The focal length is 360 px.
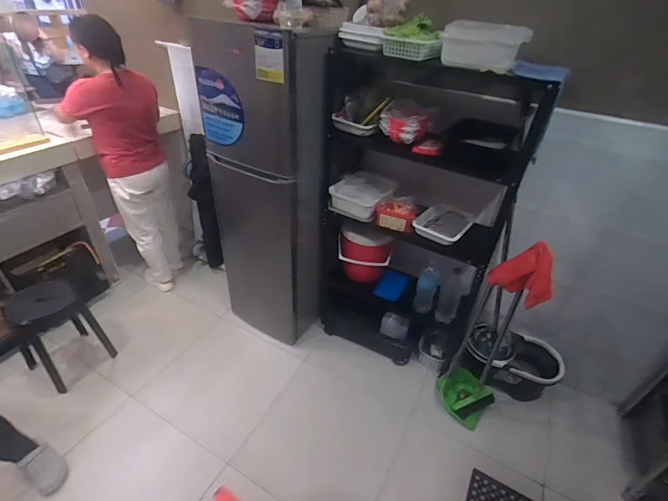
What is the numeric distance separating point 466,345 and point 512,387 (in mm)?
313

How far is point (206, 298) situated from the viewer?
2.239 metres

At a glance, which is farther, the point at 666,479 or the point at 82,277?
the point at 82,277

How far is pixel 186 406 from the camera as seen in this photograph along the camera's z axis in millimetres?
1658

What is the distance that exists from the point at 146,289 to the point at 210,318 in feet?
1.678

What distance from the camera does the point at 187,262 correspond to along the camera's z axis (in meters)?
2.424

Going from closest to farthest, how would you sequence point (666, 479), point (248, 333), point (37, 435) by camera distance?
point (666, 479)
point (37, 435)
point (248, 333)

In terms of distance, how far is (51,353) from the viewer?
5.969 ft

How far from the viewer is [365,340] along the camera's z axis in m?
2.016

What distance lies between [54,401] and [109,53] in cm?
163.3

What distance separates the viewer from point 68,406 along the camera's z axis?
1613 millimetres

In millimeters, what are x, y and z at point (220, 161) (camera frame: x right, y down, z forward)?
(-502, -394, 1577)

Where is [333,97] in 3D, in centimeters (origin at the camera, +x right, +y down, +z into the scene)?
(-0.3, -60.4, 141.3)

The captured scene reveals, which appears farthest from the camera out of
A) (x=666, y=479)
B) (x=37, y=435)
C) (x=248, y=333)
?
(x=248, y=333)

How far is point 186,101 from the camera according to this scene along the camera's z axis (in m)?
2.233

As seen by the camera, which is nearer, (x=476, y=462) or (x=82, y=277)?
(x=476, y=462)

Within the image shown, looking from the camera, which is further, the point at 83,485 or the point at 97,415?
the point at 97,415

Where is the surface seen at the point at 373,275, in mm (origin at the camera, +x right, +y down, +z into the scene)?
(205, 130, 1857)

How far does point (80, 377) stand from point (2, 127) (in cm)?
126.3

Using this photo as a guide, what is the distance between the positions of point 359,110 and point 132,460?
5.616 ft

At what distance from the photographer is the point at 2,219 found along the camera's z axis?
1664 mm

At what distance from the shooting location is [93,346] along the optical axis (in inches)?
74.15

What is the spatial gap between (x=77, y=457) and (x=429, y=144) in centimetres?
187.8
